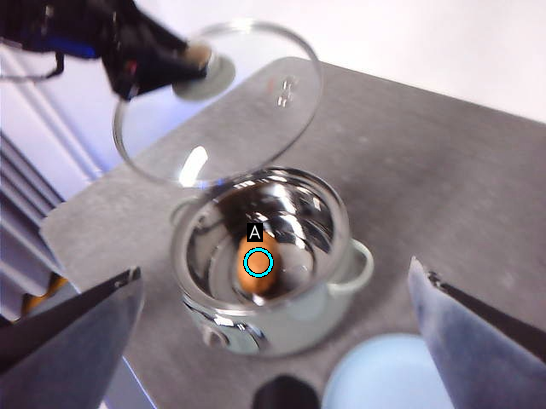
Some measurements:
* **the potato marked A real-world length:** 89mm.
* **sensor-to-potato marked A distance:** 505mm.
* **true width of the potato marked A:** 58mm.
